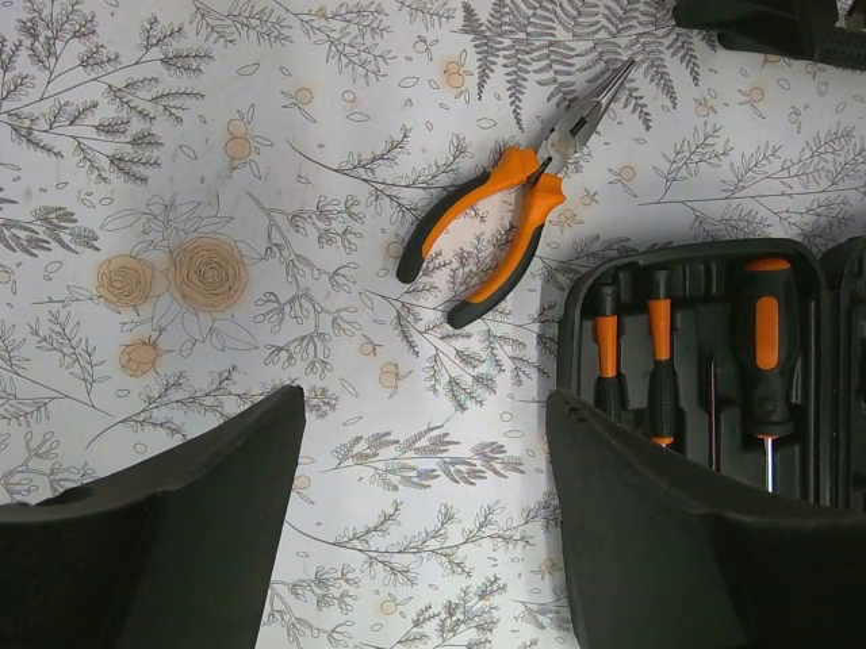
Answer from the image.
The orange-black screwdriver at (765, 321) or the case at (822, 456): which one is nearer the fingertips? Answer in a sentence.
Between the orange-black screwdriver at (765, 321) and the case at (822, 456), my fingertips are closest to the orange-black screwdriver.
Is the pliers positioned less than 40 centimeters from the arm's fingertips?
Yes.
